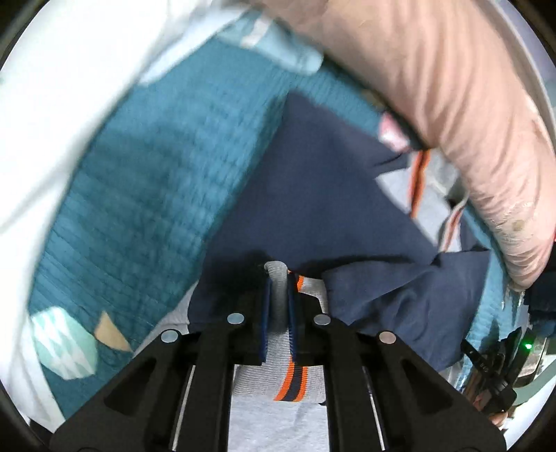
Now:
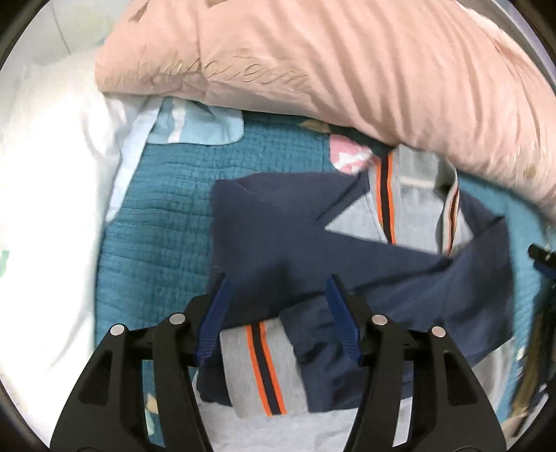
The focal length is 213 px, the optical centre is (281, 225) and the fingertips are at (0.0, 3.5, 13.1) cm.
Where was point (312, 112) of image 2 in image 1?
[389, 86]
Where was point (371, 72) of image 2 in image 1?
[450, 81]
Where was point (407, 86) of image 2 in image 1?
[466, 106]
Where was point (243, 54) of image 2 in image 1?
[370, 9]
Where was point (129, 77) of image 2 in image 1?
out of view
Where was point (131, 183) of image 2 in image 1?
[182, 61]
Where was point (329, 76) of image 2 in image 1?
[423, 63]
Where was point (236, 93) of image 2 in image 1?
[341, 36]
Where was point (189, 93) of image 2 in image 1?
[289, 13]
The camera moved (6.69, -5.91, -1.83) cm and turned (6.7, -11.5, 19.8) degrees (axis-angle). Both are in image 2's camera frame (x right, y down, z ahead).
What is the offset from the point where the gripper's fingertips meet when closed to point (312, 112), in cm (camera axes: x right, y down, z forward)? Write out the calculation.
Same point in image 1: (389, 86)
Lens distortion: too large to triangulate
Depth by eye ≈ 19.5 cm
Right of the camera ≈ 3.2 cm
Down from the camera ≈ -11.6 cm
Offset = (right, down, depth) − fingertips = (3.2, -11.6, 19.5) − (0.0, 3.5, 13.1) = (3.2, -15.1, 6.4) cm
Between the fingers? no
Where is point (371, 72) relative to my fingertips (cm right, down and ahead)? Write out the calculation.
Same point in image 1: (450, 81)
Lens distortion: too large to triangulate
Depth by eye ≈ 14.5 cm
Right of the camera ≈ 8.3 cm
Down from the camera ≈ -14.0 cm
Offset = (right, down, depth) − fingertips = (8.3, -14.0, 14.5) − (0.0, 3.5, 13.1) = (8.3, -17.5, 1.4) cm
Between the fingers? no
